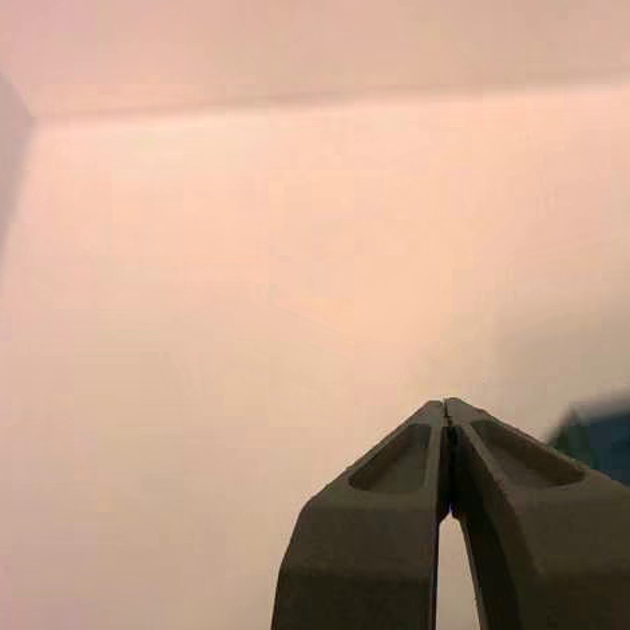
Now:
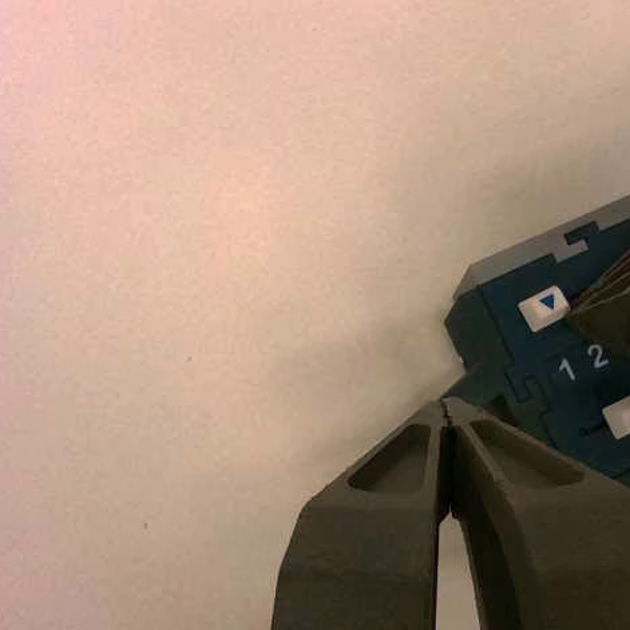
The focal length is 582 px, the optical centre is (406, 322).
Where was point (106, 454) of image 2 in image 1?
[249, 519]
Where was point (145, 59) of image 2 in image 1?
[336, 236]
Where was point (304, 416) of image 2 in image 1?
hidden
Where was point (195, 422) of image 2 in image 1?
hidden
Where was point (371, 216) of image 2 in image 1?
[485, 369]
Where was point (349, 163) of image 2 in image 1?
[473, 329]
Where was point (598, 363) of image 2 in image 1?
out of view
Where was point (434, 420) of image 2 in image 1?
on the gripper
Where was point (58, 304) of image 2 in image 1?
[239, 395]
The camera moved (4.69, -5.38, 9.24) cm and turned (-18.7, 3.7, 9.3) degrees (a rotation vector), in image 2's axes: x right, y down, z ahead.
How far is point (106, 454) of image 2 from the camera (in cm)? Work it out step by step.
In image 1: (249, 519)
Lens distortion: small
With the camera's turn undone = (249, 519) rotated by (18.7, -3.7, -9.3) degrees = (236, 349)
Shift in x = 236 - 106 = 130 px
Pixels from centre = 236 - 406 = -170 px
Depth = (focal length * move right - pixels from centre * move ahead) / shift = (582 * 4.69 - (-170) * 9.24) / 130 = (2729.58 - (-1570.8)) / 130 = 4300.38 / 130 = 33.1 cm
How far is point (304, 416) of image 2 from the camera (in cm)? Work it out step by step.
In image 1: hidden, so can't triangulate
Depth: about 32.9 cm
